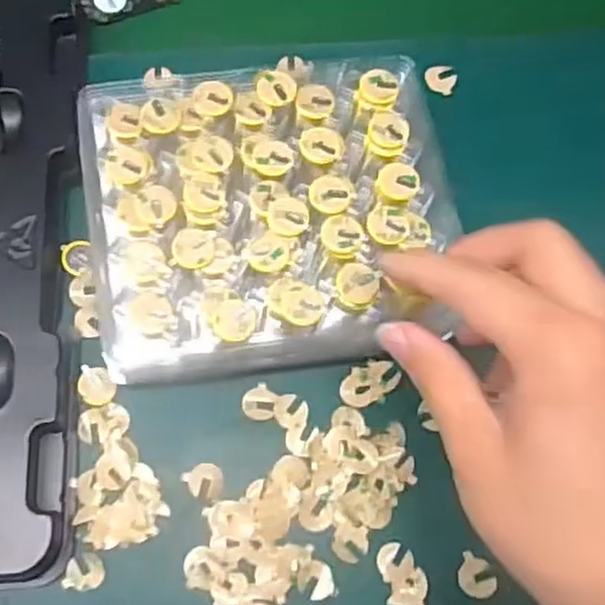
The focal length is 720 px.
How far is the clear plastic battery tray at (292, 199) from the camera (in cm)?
36.0
